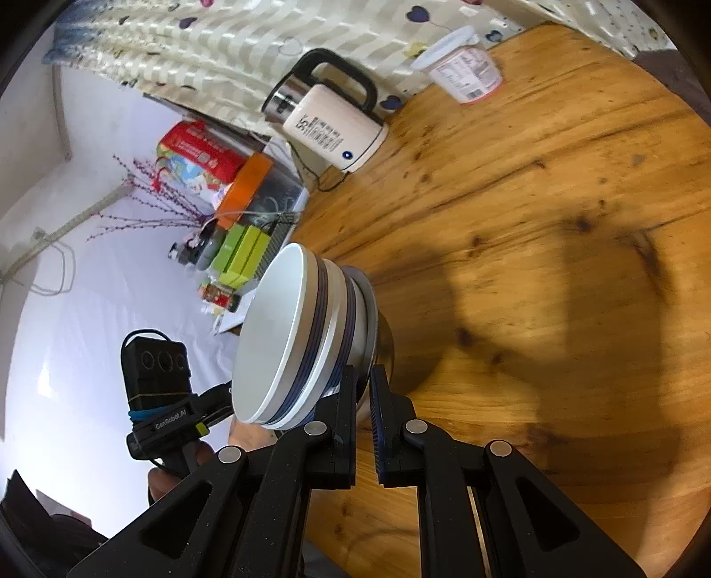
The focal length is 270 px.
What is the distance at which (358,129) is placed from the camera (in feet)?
1.48

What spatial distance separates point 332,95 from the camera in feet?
1.34

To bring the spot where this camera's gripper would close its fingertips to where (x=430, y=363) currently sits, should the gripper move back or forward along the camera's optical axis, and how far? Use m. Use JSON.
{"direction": "forward", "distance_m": 0.060}

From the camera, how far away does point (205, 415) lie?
0.18 meters

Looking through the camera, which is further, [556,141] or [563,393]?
[556,141]

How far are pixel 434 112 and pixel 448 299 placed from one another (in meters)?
0.35

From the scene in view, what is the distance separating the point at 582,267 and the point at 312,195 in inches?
27.13

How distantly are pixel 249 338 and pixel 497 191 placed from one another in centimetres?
23.6

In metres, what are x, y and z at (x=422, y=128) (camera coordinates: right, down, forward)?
(0.109, -0.279, 0.367)

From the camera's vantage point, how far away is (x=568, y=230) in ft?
0.44

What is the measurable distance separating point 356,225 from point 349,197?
0.10 meters

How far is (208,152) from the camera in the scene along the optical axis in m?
0.69

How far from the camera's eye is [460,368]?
168mm

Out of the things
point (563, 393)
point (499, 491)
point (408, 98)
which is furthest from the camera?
point (408, 98)

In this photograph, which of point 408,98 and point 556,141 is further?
point 408,98

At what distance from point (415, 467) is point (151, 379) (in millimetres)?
255

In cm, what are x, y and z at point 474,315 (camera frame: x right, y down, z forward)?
(8.3, 0.9, 17.7)

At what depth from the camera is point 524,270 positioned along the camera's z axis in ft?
0.51

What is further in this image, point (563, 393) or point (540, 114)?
point (540, 114)

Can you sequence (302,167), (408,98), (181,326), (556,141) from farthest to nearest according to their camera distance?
(181,326) → (302,167) → (408,98) → (556,141)

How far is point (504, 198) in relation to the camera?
19.0cm

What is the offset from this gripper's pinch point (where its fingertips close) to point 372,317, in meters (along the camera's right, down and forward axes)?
(0.008, -0.029, 0.007)

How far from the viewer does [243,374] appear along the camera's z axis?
176 mm

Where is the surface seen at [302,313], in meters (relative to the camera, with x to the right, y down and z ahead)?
(-0.022, 0.005, 0.116)

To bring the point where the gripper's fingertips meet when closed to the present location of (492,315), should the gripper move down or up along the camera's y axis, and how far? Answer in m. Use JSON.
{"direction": "up", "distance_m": 0.028}

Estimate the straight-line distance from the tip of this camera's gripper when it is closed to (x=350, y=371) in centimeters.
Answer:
1.9

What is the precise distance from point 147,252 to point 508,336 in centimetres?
147.5
